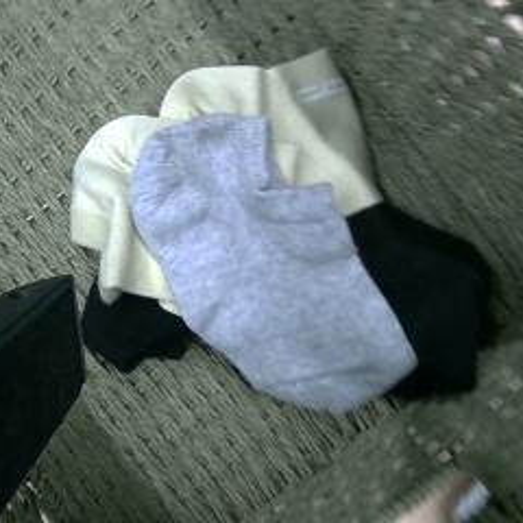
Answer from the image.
Tip to tip, the grey sock @ <245, 234> measures about 5.2 inches.
From the image, the width of the grey sock @ <245, 234> is estimated at 3.0 inches.
The grey sock @ <245, 234> sits 7.6 inches from the camera.
